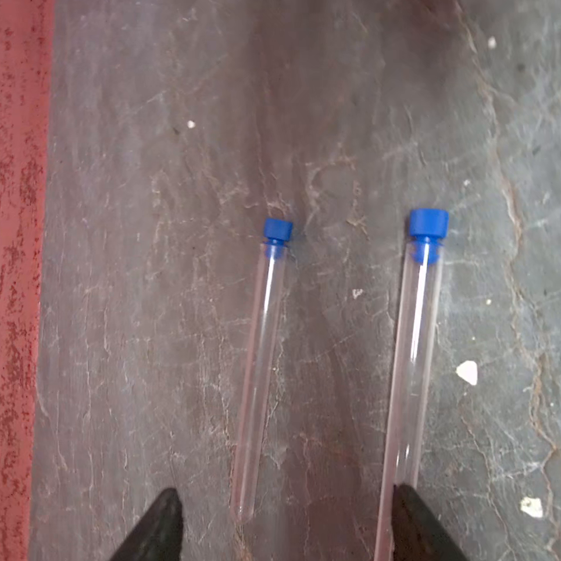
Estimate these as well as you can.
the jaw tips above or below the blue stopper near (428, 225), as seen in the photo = below
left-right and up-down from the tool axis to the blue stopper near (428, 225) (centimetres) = right: 6.0; up: 3.4
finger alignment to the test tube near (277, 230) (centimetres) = left: 0.6; up: 1.4
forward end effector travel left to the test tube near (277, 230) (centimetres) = 14.7
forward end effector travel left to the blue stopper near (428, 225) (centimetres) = 9.7
